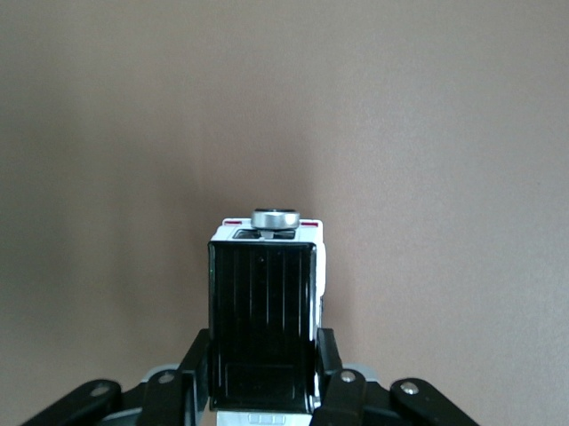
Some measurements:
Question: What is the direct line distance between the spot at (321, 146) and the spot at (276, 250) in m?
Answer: That's roughly 0.073 metres.

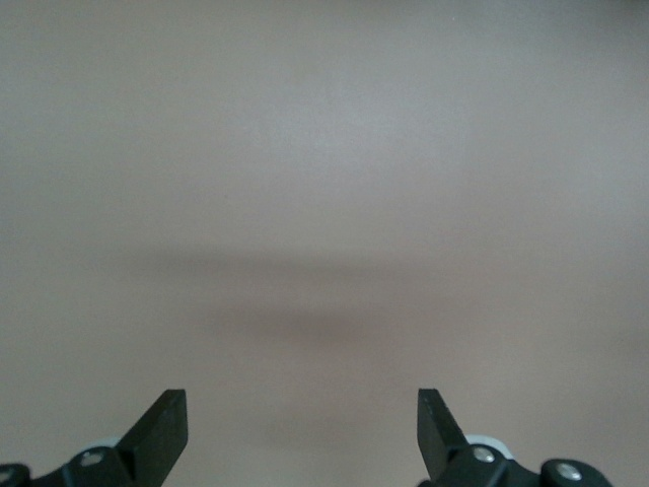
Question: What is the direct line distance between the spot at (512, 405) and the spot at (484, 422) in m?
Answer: That's roughly 0.051 metres.

